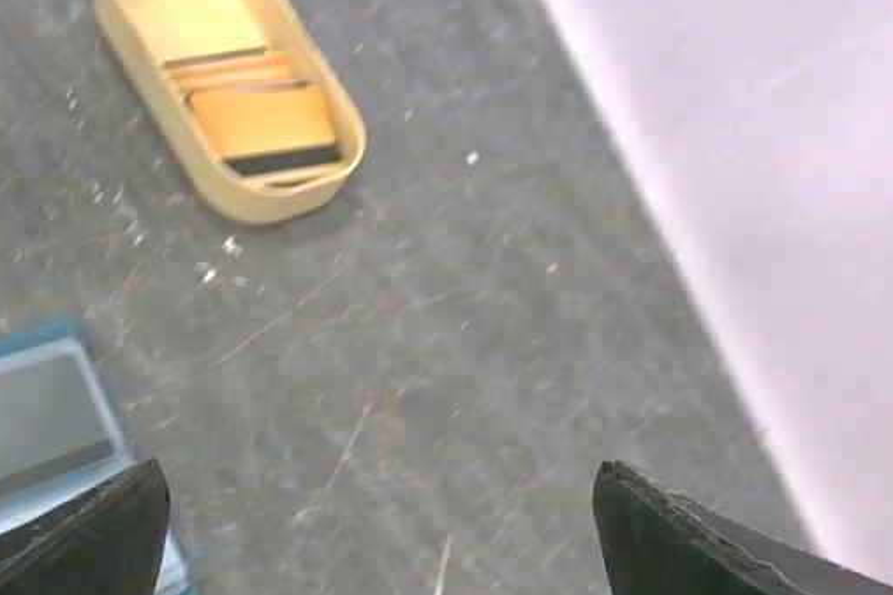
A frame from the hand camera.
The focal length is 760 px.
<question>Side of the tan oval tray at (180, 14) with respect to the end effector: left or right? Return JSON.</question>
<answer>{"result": "left"}</answer>
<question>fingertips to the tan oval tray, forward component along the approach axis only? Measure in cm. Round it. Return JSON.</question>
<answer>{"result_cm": 40}</answer>
